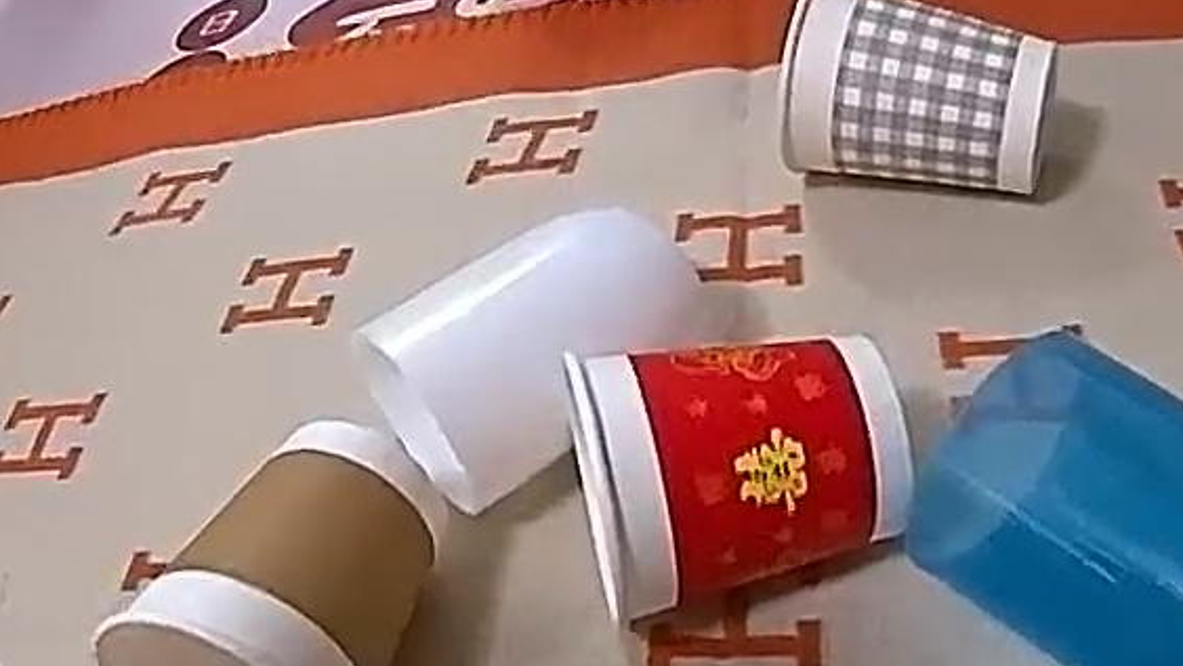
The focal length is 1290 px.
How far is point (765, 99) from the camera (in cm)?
49.2
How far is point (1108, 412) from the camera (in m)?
0.27
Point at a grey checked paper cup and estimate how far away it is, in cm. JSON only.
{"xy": [891, 89], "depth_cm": 39.2}
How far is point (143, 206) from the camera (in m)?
0.56
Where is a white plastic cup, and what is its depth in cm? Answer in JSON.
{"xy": [459, 364], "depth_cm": 34.7}
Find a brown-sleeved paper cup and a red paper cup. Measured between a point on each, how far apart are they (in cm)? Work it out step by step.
Brown-sleeved paper cup: pixel (343, 536), depth: about 31.4 cm
Red paper cup: pixel (740, 459), depth: about 29.5 cm
Difference across the image: about 9.7 cm
Depth difference = 31.4 - 29.5 = 1.9 cm
Total distance = sqrt(difference across the image^2 + depth difference^2) = sqrt(9.7^2 + 1.9^2) = 9.9 cm
